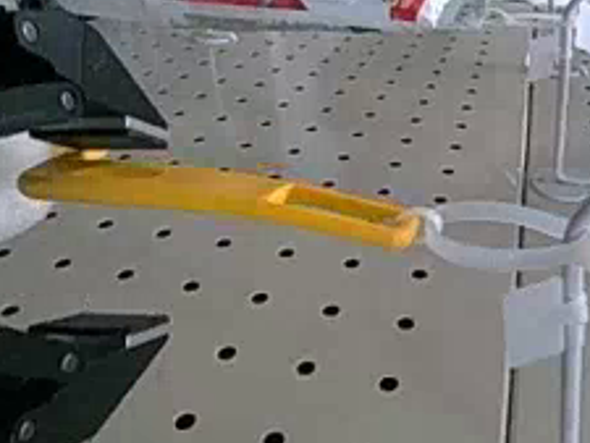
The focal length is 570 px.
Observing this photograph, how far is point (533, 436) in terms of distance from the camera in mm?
165

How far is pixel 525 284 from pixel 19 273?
206 millimetres

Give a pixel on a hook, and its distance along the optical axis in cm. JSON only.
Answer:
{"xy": [567, 347], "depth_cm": 11.4}

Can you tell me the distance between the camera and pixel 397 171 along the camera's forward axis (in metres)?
0.30

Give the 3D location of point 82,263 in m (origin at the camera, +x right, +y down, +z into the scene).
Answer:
(-0.086, 0.018, 0.256)

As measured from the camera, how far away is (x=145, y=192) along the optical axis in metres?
0.13

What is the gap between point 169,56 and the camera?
0.47 metres

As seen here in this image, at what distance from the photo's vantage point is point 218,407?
0.19 meters

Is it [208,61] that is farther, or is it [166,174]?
[208,61]

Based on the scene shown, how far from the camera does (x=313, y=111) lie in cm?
36.9

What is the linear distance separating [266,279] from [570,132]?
21.5 cm

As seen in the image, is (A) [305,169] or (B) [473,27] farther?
(A) [305,169]

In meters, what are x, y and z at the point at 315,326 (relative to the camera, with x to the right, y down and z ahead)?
(0.008, 0.039, 0.213)

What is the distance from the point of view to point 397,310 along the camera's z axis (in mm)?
215

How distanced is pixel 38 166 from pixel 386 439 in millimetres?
119

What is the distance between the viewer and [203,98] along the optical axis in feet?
1.31

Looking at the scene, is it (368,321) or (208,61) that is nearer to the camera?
(368,321)

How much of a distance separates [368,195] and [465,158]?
66 millimetres
